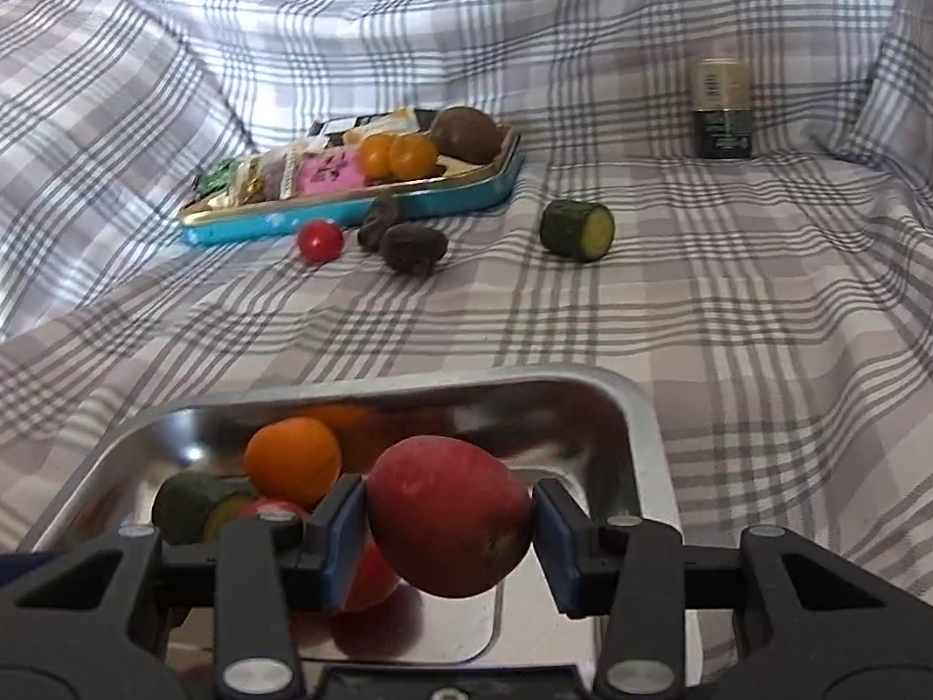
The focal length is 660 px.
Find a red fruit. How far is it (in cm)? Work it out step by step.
Pixel: (448, 512)
Opposite edges: (393, 565), (499, 460)
Apparent span = √((499 - 393)² + (565 - 460)²) = 149 px
Real span ≈ 3.0 cm
Depth = focal length · real span / apparent span = 660 · 3.0 / 149 = 13.3 cm
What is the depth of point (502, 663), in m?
0.189
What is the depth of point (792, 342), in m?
0.281
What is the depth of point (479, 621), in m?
0.206
